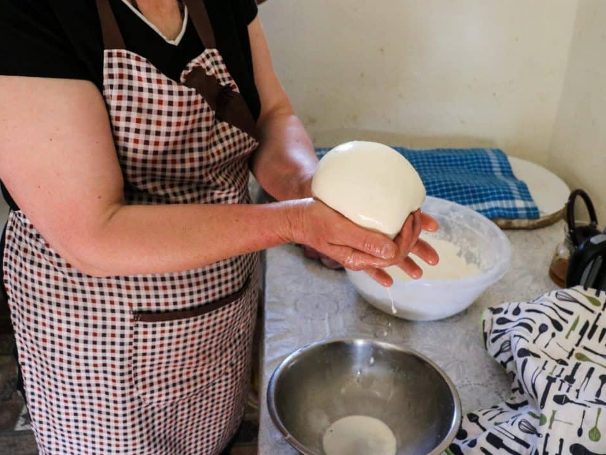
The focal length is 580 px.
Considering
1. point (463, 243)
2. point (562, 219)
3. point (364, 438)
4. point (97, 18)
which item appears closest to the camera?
point (97, 18)

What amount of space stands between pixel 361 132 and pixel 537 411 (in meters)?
1.27

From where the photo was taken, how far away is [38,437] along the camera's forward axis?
3.47 ft

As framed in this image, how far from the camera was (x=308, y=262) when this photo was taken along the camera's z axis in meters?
1.34

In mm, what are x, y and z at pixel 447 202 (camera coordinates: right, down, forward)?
(332, -57, 1330)

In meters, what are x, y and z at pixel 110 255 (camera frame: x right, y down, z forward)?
(-0.25, 0.04, 0.75)

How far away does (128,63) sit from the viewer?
782 mm

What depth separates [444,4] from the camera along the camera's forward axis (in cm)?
175

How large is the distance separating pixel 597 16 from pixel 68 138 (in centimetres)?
149

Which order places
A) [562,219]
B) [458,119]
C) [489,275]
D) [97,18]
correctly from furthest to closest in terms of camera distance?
[458,119]
[562,219]
[489,275]
[97,18]

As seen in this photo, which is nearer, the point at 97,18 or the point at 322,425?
the point at 97,18

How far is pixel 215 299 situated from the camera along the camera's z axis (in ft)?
3.15

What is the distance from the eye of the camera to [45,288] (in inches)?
34.9

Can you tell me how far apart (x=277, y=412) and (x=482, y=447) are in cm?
29

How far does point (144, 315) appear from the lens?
0.91 metres

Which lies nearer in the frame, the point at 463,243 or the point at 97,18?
the point at 97,18

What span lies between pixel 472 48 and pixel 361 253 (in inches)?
49.3

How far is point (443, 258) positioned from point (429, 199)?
154 mm

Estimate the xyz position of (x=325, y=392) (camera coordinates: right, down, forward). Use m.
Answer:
(0.04, 0.27, 0.95)

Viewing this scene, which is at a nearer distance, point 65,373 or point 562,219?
point 65,373

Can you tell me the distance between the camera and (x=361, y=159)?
0.87 m

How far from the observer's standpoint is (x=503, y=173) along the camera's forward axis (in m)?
1.71

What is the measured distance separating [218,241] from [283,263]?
0.56 meters
